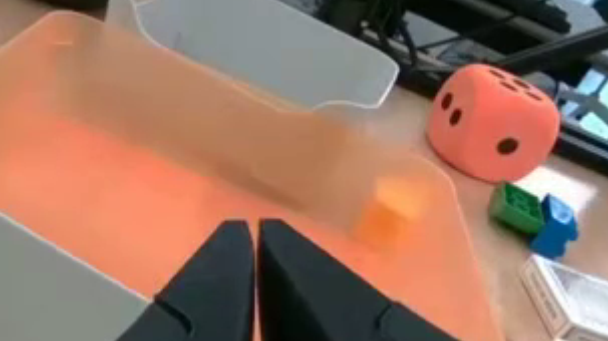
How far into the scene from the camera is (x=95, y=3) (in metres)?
0.508

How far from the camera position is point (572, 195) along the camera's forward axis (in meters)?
0.673

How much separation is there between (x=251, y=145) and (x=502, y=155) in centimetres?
27.0

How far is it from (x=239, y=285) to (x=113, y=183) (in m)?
0.297

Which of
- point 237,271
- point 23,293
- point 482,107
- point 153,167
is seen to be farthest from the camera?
point 482,107

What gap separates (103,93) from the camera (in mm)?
387

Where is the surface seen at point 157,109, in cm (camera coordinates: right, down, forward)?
(-9.2, -3.8, 39.5)

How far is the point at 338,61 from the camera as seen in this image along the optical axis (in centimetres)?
51.2

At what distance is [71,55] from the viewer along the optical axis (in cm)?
37.4

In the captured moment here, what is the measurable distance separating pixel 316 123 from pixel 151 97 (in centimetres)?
10.2

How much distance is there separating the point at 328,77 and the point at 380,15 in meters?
0.242

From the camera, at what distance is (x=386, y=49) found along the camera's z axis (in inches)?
29.30

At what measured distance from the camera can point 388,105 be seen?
0.671 meters

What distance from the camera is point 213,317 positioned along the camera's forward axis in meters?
0.071

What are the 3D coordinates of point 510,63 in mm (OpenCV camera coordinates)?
(214, -115, 729)

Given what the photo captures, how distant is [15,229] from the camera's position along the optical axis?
183 millimetres

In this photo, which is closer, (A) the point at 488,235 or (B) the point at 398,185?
(B) the point at 398,185

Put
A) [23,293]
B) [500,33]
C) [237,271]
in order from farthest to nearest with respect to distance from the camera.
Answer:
[500,33] > [23,293] > [237,271]

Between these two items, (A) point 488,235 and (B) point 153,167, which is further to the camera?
(A) point 488,235

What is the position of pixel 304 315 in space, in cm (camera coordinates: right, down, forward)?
(0.0, 1.6, 7.6)

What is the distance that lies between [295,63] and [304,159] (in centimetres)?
13.5

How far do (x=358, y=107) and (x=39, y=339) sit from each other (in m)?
0.245

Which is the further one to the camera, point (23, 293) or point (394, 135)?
point (394, 135)
